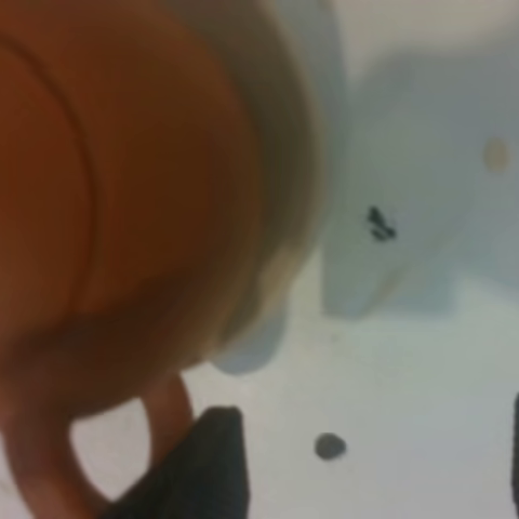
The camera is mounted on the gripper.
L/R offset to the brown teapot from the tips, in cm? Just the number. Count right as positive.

-3.6

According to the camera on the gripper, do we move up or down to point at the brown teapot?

up

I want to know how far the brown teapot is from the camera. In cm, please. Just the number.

10.2

